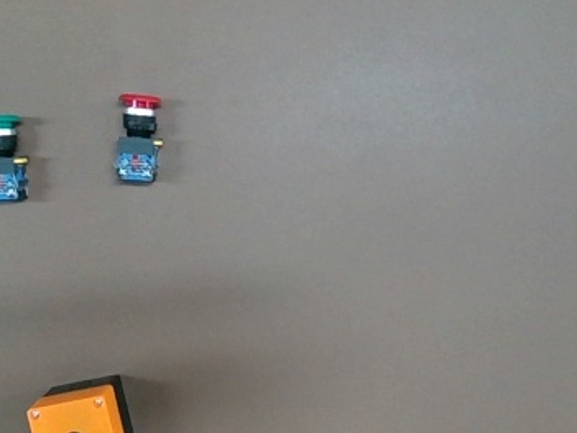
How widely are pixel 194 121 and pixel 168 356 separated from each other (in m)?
0.228

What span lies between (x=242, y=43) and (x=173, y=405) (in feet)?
1.160

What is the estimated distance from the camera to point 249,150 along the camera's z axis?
0.602 metres

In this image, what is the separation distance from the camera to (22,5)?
588mm

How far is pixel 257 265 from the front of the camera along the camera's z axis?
61.0 cm

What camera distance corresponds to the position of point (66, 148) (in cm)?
59.7

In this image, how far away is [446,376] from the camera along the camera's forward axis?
2.040 feet

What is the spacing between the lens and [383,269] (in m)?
0.613

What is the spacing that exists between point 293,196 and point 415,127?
0.131 meters

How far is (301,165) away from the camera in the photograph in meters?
0.605

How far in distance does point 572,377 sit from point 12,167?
0.571 meters

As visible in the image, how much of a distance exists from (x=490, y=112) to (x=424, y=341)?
226 mm

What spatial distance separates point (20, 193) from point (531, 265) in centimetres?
48.9

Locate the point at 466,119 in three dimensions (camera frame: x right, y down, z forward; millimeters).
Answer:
(166, -90, 606)

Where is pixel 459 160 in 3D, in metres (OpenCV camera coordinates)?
(0.161, -0.052, 0.608)

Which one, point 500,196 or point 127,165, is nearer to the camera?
point 127,165

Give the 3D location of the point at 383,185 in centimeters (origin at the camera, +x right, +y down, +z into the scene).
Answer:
(9.0, -2.9, 60.8)

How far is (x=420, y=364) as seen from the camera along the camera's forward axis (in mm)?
620

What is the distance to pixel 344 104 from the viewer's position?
602mm
